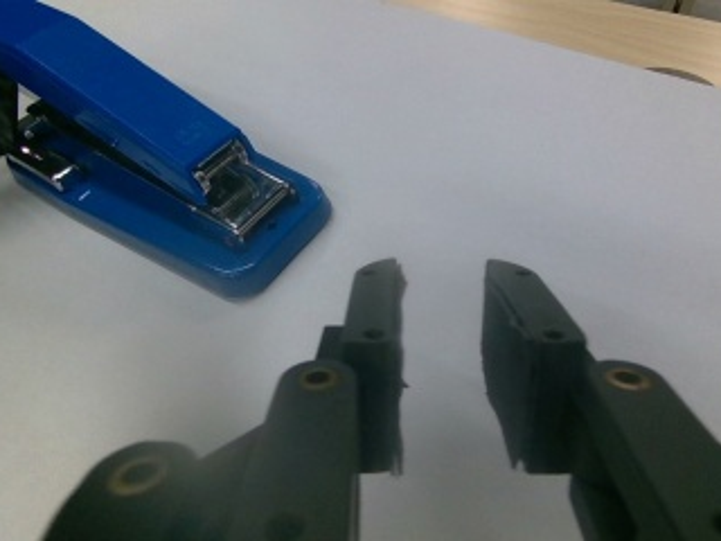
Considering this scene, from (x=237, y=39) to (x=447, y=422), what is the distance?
22.7 cm

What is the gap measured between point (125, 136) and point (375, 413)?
0.126 metres

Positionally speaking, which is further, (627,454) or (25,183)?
(25,183)

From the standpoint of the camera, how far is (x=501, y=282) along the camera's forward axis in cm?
9.0

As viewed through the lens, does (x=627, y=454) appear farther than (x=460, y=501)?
No

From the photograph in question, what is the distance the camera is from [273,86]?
0.751 ft

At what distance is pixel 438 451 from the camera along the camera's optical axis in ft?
0.399

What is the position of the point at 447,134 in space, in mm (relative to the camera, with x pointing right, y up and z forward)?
(35, 55, 195)

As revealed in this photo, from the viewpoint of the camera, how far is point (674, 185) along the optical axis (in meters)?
0.164

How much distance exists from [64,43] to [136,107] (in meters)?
0.034

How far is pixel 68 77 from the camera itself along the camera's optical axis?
6.11 inches

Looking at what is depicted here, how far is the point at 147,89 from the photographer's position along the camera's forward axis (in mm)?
156

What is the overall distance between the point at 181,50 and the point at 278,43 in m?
0.051

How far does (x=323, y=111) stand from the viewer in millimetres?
214

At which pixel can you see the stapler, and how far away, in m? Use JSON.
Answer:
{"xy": [134, 102], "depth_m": 0.153}

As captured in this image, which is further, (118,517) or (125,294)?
(125,294)

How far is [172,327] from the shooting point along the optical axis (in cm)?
15.5

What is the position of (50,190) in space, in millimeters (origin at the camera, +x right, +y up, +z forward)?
(-113, 29, 188)
